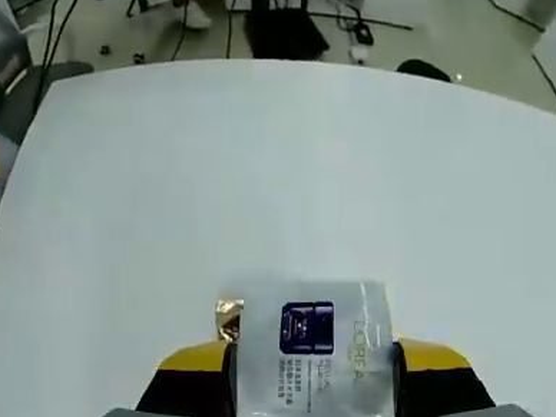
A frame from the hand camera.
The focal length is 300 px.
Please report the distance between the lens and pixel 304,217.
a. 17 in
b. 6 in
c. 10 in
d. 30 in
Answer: c. 10 in
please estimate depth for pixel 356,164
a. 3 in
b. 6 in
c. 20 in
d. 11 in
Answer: d. 11 in
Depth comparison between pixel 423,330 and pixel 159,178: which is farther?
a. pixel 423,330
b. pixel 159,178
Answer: b. pixel 159,178
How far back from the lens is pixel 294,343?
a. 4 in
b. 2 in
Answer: a. 4 in
